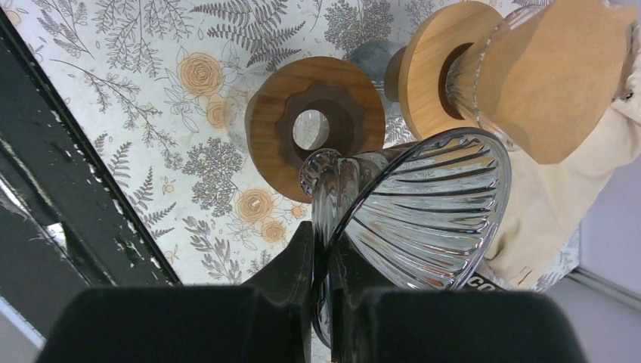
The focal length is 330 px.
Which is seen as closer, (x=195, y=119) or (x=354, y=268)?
(x=354, y=268)

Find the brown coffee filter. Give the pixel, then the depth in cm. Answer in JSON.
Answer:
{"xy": [562, 76], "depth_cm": 19.2}

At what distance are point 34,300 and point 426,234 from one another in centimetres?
35.8

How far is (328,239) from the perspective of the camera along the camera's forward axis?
11.3 centimetres

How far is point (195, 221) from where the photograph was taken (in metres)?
0.348

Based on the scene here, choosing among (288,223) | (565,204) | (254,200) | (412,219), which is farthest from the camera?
(565,204)

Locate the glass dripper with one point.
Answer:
(431, 205)

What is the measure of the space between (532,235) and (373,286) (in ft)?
1.997

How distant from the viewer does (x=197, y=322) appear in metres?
0.031

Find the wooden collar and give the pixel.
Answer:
(317, 128)

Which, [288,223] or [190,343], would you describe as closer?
[190,343]

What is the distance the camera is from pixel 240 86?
1.081 feet

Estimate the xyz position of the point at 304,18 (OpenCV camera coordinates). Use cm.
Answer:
(-2.0, -17.3, 33.7)

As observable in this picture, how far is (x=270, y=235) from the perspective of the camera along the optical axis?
1.280 feet

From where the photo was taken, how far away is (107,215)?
0.311 m

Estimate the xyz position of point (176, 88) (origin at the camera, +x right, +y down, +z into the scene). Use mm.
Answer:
(-139, -91, 306)

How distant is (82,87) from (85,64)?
1.9 cm

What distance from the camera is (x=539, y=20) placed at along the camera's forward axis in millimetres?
174

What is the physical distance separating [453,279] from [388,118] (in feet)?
0.907

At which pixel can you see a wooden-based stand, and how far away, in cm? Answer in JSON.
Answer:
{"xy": [434, 72], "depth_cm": 25.0}

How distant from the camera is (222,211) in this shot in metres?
0.358
